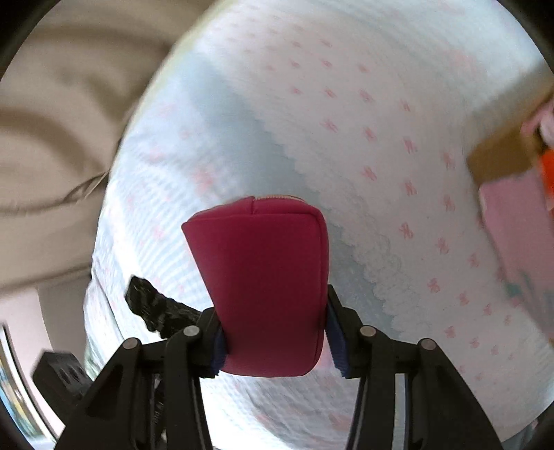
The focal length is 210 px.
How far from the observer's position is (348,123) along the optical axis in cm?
18.6

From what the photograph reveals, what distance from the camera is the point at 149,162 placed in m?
0.352

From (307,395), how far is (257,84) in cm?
42.7

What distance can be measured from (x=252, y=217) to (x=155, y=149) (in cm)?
37.7

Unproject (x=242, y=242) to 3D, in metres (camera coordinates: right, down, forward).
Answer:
(-0.013, 0.003, 0.081)

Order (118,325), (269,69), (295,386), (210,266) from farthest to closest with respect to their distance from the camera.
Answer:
(118,325) > (295,386) > (269,69) > (210,266)

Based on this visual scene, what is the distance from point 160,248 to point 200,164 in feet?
0.586

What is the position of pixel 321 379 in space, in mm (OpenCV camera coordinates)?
(57, 187, 224)

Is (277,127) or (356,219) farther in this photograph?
(277,127)

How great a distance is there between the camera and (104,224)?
1.781 feet

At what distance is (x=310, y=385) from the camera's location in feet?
0.767

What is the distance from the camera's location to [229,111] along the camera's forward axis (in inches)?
9.61

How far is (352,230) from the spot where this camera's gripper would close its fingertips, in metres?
0.101

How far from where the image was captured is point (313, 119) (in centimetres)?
20.1

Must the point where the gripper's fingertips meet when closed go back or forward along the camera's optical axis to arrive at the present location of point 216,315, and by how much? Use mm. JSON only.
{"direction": "back", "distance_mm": 34}

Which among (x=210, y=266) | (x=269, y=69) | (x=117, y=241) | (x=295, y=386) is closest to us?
(x=210, y=266)

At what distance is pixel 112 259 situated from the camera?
541 millimetres

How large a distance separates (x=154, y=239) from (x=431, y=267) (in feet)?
1.398

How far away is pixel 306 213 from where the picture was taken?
0.258 feet

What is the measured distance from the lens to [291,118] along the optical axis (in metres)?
0.211

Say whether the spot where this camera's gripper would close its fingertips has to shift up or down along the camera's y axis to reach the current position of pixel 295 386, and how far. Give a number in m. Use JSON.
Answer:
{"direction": "down", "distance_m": 0.178}

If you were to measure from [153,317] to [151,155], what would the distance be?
310mm

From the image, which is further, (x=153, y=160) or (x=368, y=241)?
(x=153, y=160)

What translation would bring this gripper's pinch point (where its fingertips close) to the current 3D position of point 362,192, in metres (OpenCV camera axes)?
(0.078, -0.076, 0.055)

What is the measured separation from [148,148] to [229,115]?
0.227 meters

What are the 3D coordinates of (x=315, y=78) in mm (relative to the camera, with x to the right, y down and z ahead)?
(45, -181, 195)

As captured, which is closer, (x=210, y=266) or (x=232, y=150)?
(x=210, y=266)
